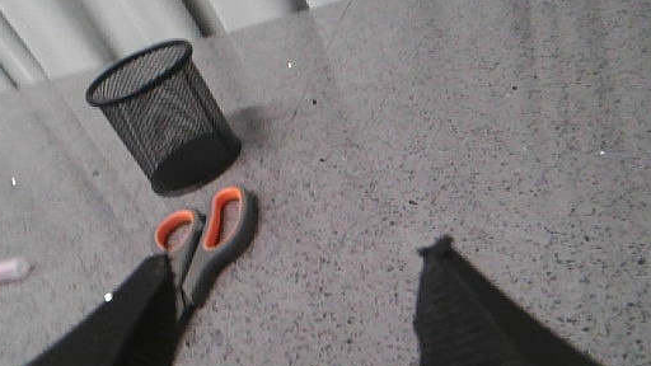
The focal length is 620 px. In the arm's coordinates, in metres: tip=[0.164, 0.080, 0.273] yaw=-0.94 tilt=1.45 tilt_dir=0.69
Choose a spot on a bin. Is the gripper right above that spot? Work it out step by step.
Bin: pixel (164, 118)
Going straight down, the gripper lands: below the picture
Offset right in the picture ≈ -0.150 m
Offset up in the picture ≈ 0.336 m
Picture right, in the arm's axes = (cos(yaw), sin(yaw)) = (cos(-0.94), sin(-0.94)) = (0.590, -0.808)
Picture up, in the arm's axes = (-sin(yaw), cos(yaw)) = (0.808, 0.590)
Move = offset right × picture right + offset up × picture up = -0.150 × (0.590, -0.808) + 0.336 × (0.808, 0.590) = (0.183, 0.319) m
New position = tip + move = (0.164, 0.080) + (0.183, 0.319) = (0.347, 0.399) m
Length of the move = √(0.183² + 0.319²) = 0.368 m
Lined up (within 0.02 m)? 0.368 ≥ 0.02, so no
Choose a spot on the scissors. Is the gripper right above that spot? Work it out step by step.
Scissors: pixel (207, 230)
Going straight down, the gripper lands: below the picture
Offset right in the picture ≈ -0.132 m
Offset up in the picture ≈ 0.253 m
Picture right, in the arm's axes = (cos(yaw), sin(yaw)) = (cos(-0.94), sin(-0.94)) = (0.590, -0.808)
Picture up, in the arm's axes = (-sin(yaw), cos(yaw)) = (0.808, 0.590)
Move = offset right × picture right + offset up × picture up = -0.132 × (0.590, -0.808) + 0.253 × (0.808, 0.590) = (0.127, 0.256) m
New position = tip + move = (0.164, 0.080) + (0.127, 0.256) = (0.291, 0.336) m
Length of the move = √(0.127² + 0.256²) = 0.286 m
Lined up (within 0.02 m)? 0.286 ≥ 0.02, so no
